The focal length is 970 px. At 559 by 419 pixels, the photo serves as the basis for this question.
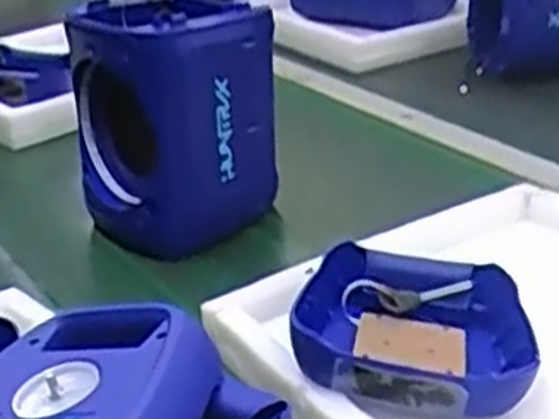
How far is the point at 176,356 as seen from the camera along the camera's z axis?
0.556 meters

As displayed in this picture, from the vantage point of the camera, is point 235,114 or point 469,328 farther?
point 235,114

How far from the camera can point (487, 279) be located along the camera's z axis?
768mm

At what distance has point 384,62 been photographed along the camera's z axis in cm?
155.2

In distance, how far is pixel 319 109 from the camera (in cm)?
129.8

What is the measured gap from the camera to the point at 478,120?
151.8 centimetres

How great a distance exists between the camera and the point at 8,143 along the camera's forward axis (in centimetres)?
123.3

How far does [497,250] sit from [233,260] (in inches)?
10.09

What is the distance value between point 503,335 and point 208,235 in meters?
0.344

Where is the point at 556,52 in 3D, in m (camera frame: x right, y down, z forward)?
(0.394, -0.223, 1.411)

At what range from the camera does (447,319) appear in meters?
0.745

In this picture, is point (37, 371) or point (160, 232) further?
point (160, 232)

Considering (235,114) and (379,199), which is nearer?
(235,114)

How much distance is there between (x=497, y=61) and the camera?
4.751 ft

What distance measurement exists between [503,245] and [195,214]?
0.960ft

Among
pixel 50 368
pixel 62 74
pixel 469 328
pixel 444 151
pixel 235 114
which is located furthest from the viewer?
pixel 444 151

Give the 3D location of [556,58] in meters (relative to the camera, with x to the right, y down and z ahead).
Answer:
(0.399, -0.217, 1.427)

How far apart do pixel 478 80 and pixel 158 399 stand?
1.046 m

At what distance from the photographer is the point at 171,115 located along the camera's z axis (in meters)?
0.879

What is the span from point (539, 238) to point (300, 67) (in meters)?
0.624

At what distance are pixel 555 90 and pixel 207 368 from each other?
3.396 ft

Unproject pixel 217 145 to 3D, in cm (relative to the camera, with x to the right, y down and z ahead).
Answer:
(-5.8, -6.0, 91.6)

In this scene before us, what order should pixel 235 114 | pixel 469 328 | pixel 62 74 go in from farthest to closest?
pixel 62 74, pixel 235 114, pixel 469 328
